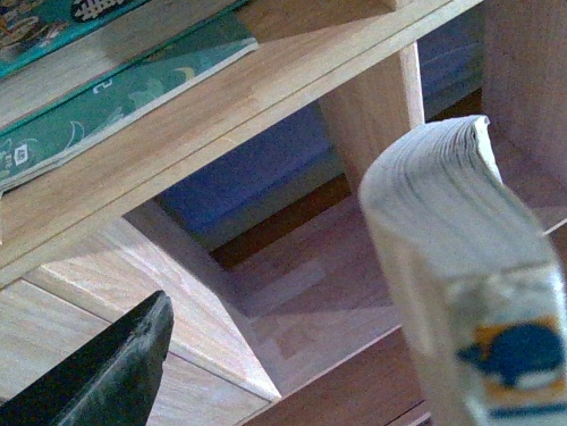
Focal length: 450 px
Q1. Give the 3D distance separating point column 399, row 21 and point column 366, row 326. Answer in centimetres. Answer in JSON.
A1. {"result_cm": 63.3}

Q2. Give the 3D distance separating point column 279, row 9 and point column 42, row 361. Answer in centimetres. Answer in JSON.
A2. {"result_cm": 38.0}

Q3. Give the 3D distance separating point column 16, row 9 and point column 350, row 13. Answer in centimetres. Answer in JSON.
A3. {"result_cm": 29.7}

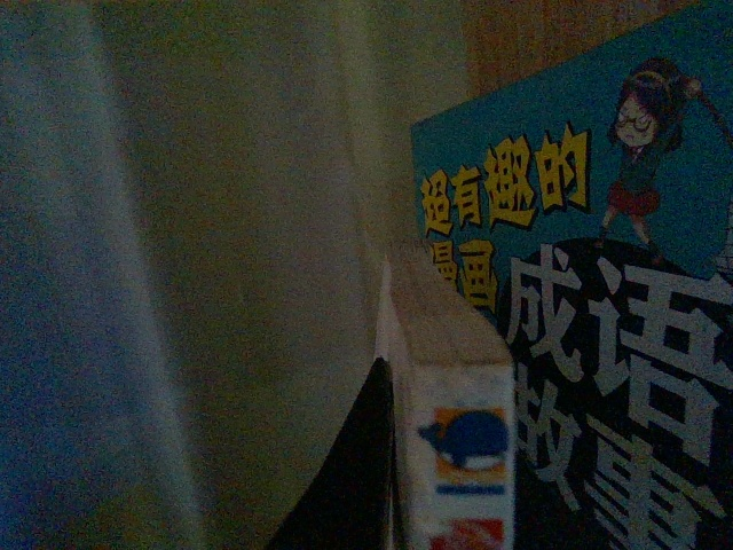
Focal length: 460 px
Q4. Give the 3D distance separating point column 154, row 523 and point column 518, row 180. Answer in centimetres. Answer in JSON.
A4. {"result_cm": 40.5}

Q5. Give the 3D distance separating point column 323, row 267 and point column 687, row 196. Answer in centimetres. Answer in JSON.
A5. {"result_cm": 33.4}

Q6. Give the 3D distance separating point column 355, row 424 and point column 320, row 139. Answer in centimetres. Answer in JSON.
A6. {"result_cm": 35.0}

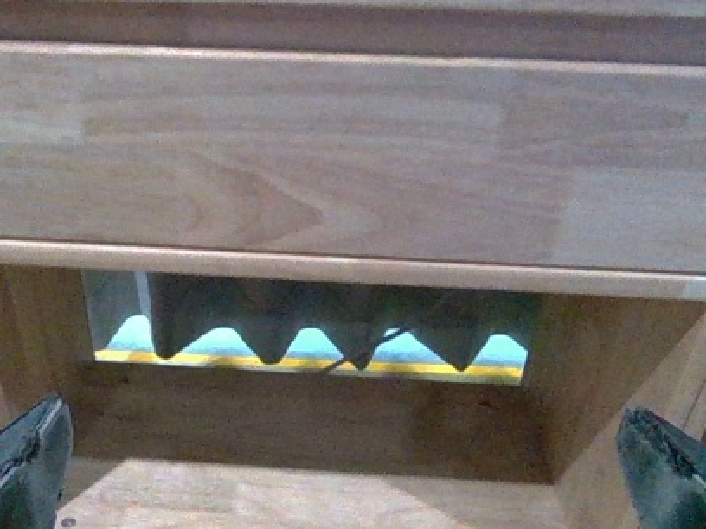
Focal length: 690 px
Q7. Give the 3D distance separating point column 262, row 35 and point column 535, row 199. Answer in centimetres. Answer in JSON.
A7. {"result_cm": 19.4}

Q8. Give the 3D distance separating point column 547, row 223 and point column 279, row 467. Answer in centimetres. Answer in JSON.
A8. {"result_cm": 46.2}

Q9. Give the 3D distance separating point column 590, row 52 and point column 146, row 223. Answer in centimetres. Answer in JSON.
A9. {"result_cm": 28.8}

